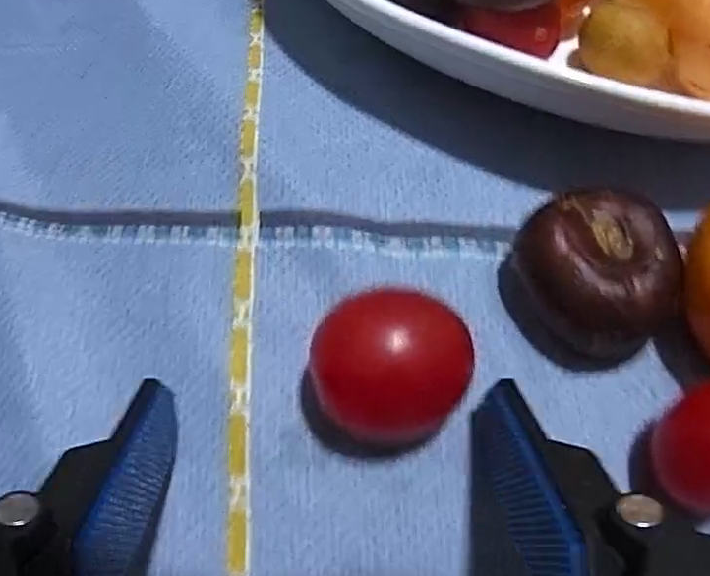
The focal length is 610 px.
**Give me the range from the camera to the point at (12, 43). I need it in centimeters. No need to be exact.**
The depth is 19 centimeters.

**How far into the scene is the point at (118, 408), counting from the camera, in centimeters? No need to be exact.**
13 centimeters.

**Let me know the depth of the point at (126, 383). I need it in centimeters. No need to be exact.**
It's roughly 13 centimeters from the lens.

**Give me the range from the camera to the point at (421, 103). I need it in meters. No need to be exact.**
It's roughly 0.17 meters from the lens.

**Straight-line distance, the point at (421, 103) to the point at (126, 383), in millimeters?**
Looks like 114 millimeters.

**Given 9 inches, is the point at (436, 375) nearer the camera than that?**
yep

